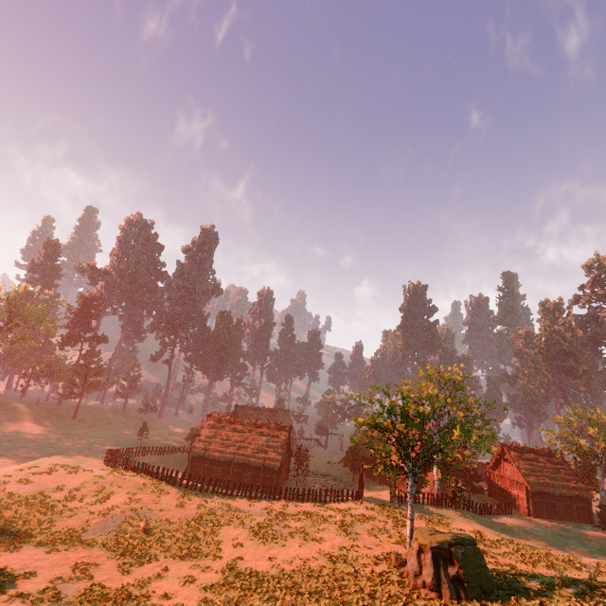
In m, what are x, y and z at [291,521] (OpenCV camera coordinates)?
(-0.96, 17.79, 24.70)

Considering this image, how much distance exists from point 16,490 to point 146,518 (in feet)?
35.4

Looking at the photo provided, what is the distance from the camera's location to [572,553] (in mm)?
27953

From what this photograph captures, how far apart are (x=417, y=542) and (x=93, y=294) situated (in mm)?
73445

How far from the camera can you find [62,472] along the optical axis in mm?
26828

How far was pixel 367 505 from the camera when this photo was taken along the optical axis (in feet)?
104

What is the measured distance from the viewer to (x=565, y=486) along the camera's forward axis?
3950 cm

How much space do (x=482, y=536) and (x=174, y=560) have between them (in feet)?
83.9

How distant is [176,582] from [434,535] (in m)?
13.4

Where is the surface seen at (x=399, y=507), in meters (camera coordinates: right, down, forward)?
(10.18, 21.61, 32.09)

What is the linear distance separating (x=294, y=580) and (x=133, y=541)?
11288 millimetres

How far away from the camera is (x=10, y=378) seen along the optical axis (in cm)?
7562

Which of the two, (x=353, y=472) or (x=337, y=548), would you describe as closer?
(x=337, y=548)

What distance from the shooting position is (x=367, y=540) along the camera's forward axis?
73.4 ft

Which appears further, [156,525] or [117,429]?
[117,429]

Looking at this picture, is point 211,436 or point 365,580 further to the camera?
point 211,436

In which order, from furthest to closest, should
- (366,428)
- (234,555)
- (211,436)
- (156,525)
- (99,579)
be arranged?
(366,428) > (211,436) > (156,525) > (234,555) > (99,579)

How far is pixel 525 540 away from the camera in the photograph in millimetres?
30297

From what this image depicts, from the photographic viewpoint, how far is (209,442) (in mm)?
41375

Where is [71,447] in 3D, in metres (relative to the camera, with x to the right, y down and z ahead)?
(-33.17, 20.69, 43.41)

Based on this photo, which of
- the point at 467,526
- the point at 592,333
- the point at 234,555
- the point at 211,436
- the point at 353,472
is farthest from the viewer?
the point at 592,333

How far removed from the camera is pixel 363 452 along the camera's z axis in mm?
49406

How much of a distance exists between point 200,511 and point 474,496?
4114 cm
